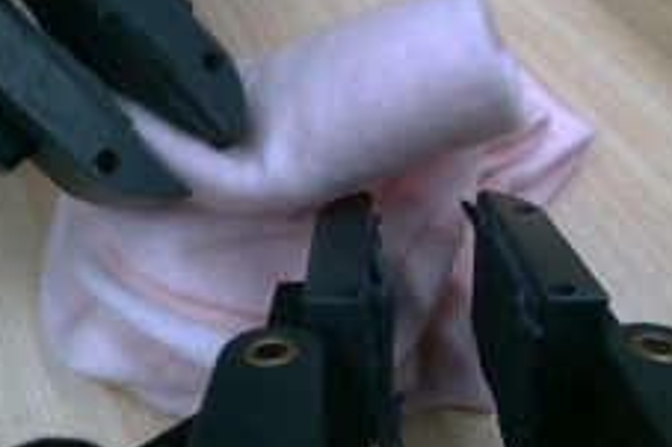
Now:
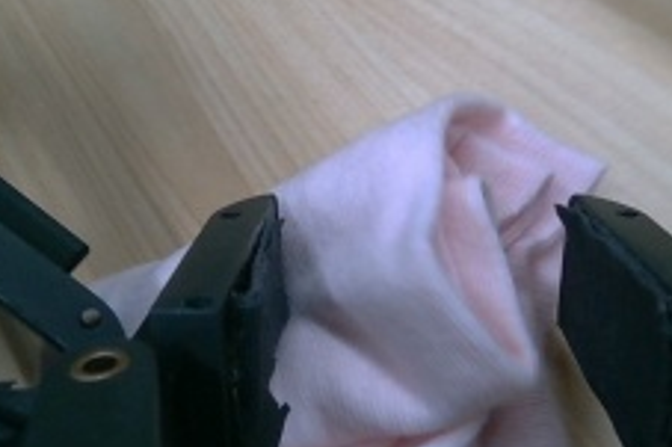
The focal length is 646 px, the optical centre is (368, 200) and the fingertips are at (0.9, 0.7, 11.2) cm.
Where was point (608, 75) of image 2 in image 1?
[581, 54]
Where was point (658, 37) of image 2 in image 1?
[629, 29]
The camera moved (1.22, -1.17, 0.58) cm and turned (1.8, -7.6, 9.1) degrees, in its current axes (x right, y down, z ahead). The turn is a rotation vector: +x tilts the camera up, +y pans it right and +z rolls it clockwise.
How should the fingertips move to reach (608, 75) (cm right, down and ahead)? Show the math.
Same point in image 1: (581, 54)
Lens distortion: small
With the camera's turn undone = (581, 54) rotated by (-1.8, 7.6, -9.1) degrees = (652, 28)
Parallax in y = 28 - 75 = -47 px
Pixels from centre = 28 - 200 = -172 px
Depth = (focal length * move down - pixels from centre * move ahead) / parallax = (646 * (-1.17) - (-172) * 0.58) / (-47) = (-755.82 - (-99.76)) / (-47) = -656.06 / (-47) = 14.0 cm
Right of the camera = (x - centre x) * depth / focal length = (608 - 368) * 14.0 / 646 = 5.2 cm
Down from the camera = (y - centre y) * depth / focal length = (75 - 200) * 14.0 / 646 = -2.7 cm
From the fingertips = (right, down, depth) - fingertips = (5.2, -2.7, 14.0) - (0.9, 0.7, 11.2) = (4.3, -3.4, 2.8) cm
Between the fingers? no
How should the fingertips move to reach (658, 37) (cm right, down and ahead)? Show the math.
Same point in image 1: (629, 29)
Lens distortion: small
With the camera's turn undone = (629, 29) rotated by (-1.8, 7.6, -9.1) degrees = (700, -8)
Parallax in y = -8 - 37 = -45 px
Pixels from centre = -8 - 200 = -208 px
Depth = (focal length * move down - pixels from centre * move ahead) / parallax = (646 * (-1.17) - (-208) * 0.58) / (-45) = (-755.82 - (-120.64)) / (-45) = -635.18 / (-45) = 14.1 cm
Right of the camera = (x - centre x) * depth / focal length = (658 - 368) * 14.1 / 646 = 6.3 cm
Down from the camera = (y - centre y) * depth / focal length = (37 - 200) * 14.1 / 646 = -3.6 cm
From the fingertips = (right, down, depth) - fingertips = (6.3, -3.6, 14.1) - (0.9, 0.7, 11.2) = (5.4, -4.3, 2.9) cm
Between the fingers? no
